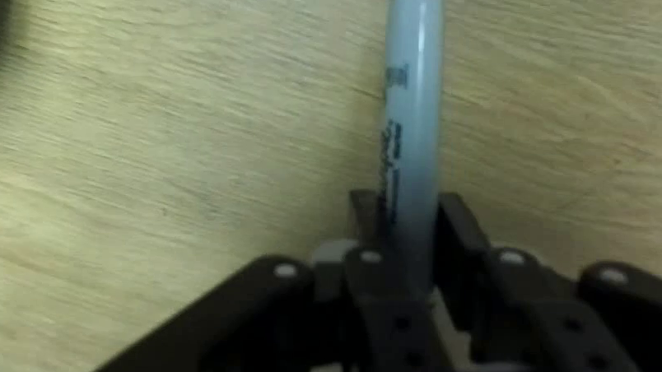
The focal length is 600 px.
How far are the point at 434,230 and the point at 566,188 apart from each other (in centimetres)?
13.4

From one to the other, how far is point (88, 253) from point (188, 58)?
11.5cm

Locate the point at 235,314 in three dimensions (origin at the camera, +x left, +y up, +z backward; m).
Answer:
(0.017, -0.022, -0.105)

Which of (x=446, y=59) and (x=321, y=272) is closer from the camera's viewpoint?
(x=321, y=272)

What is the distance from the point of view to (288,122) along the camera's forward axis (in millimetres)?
267

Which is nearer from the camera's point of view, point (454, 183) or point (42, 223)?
point (454, 183)

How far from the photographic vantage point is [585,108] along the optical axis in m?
0.26

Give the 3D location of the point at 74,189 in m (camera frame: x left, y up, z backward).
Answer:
(0.125, -0.002, -0.287)

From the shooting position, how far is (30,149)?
0.923 feet

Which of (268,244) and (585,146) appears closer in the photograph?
(585,146)

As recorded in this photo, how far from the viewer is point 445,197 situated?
165 mm

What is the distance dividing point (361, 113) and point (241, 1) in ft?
0.23

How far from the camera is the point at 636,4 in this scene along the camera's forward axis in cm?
24.2

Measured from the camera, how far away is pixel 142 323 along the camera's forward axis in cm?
30.9

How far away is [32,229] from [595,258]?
10.59 inches

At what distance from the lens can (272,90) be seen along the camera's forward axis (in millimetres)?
263

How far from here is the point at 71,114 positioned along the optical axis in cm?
27.4

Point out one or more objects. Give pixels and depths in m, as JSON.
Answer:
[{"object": "pen", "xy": [414, 76], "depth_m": 0.151}, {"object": "counter", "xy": [148, 142], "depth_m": 0.275}]
